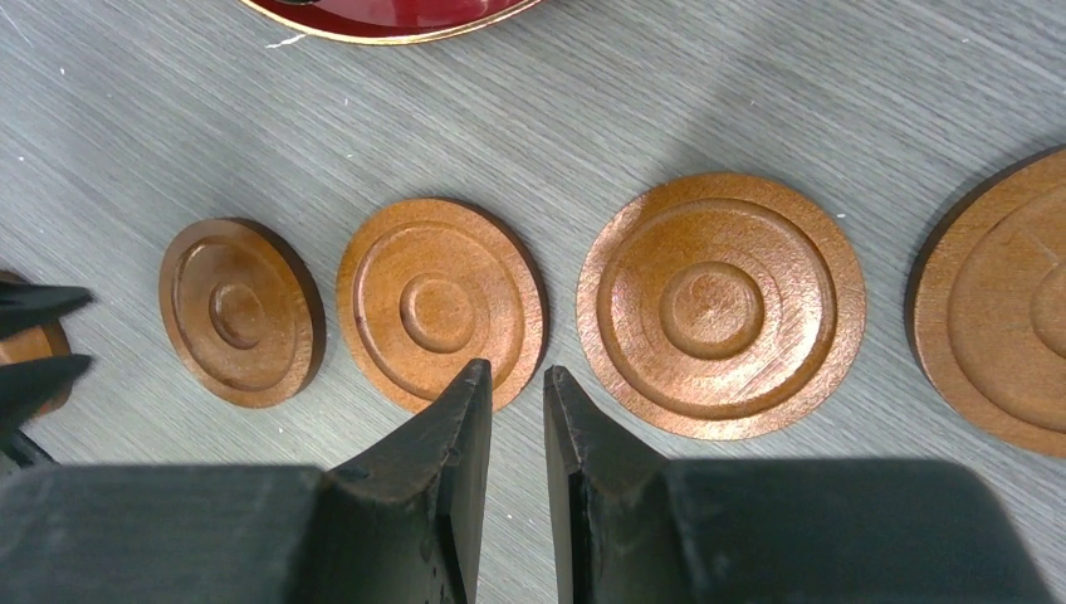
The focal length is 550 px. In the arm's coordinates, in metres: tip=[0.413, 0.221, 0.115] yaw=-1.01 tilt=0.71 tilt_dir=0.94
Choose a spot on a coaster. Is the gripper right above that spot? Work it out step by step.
Coaster: at (723, 295)
Spot straight below the gripper: (581, 308)
Gap right in the image ≈ 0.057 m
Gap up in the image ≈ 0.008 m
Image right, in the arm's axes = (cos(yaw), sin(yaw)) = (cos(-1.01), sin(-1.01)) = (0.532, -0.847)
Image up, in the arm's axes = (-sin(yaw), cos(yaw)) = (0.847, 0.532)
Move = gap right * image right + gap up * image up = 0.057 * (0.532, -0.847) + 0.008 * (0.847, 0.532) = (0.037, -0.044) m
New position = tip + move = (0.413, 0.221) + (0.037, -0.044) = (0.450, 0.177) m
Distance to move = sqrt(0.037^2 + (-0.044)^2) = 0.057 m
Lined up (within 0.02 m)? 0.057 >= 0.02, so no
